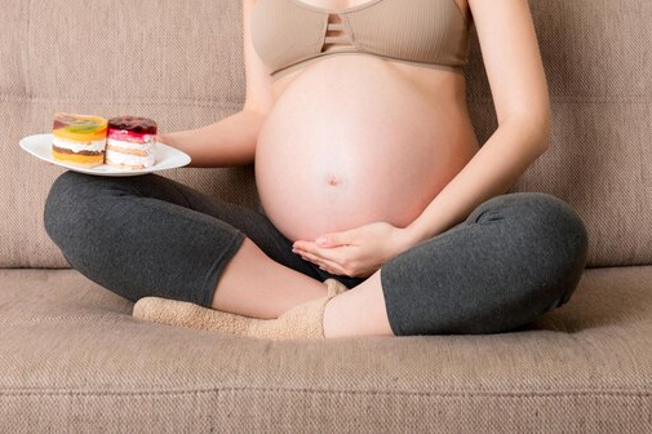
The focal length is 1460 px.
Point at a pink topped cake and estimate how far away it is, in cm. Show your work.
Location: (131, 142)
Edges: (131, 168), (132, 116)
Size in the image = sqrt((132 - 131)^2 + (168 - 116)^2) = 52 px
True size: about 6.3 cm
Distance from the camera = focal length * true size / size in the image = 1460 * 6.3 / 52 = 176.9 cm
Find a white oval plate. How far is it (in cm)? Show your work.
Location: (105, 169)
Edges: (18, 145), (186, 164)
Size in the image = sqrt((186 - 18)^2 + (164 - 145)^2) = 169 px
True size: about 21.2 cm
Distance from the camera = focal length * true size / size in the image = 1460 * 21.2 / 169 = 183.1 cm
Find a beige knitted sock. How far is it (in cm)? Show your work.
Location: (239, 323)
Edges: (133, 315), (322, 318)
Size in the image = sqrt((322 - 133)^2 + (318 - 315)^2) = 189 px
True size: about 22.3 cm
Distance from the camera = focal length * true size / size in the image = 1460 * 22.3 / 189 = 172.3 cm
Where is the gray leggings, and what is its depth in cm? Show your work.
Location: (416, 283)
Edges: (44, 225), (579, 275)
Size in the image = sqrt((579 - 44)^2 + (275 - 225)^2) = 537 px
True size: about 61.9 cm
Distance from the camera = focal length * true size / size in the image = 1460 * 61.9 / 537 = 168.3 cm
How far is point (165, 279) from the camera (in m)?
1.729
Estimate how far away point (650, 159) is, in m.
2.080
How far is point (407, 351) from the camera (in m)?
1.574
